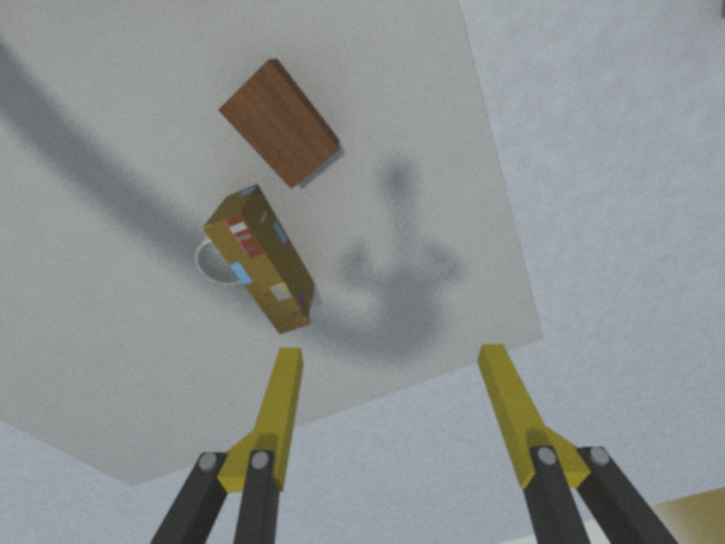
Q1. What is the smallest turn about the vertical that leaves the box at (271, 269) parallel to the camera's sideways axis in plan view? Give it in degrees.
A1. 69

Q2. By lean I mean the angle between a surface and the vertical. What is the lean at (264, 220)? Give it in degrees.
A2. 0

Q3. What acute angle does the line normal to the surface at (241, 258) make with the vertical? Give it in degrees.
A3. 0

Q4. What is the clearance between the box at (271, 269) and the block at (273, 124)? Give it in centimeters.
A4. 4.4

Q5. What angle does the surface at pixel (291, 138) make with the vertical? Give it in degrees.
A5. 90

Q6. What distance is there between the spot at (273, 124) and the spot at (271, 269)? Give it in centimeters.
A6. 15.1

